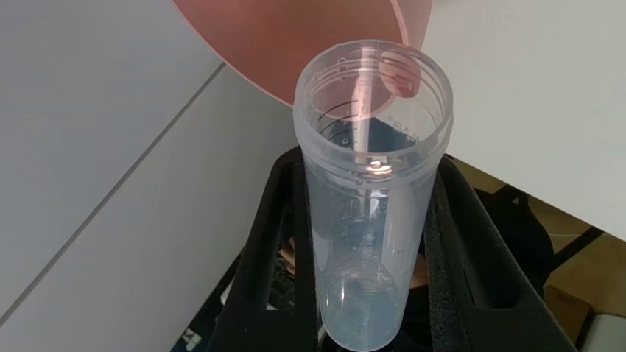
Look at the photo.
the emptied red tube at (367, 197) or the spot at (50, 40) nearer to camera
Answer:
the emptied red tube at (367, 197)
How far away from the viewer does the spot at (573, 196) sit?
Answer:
33.1 centimeters
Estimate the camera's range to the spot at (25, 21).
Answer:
27.1 centimeters
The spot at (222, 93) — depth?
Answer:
47.9 centimeters
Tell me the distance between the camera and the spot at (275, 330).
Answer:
7.6 centimeters
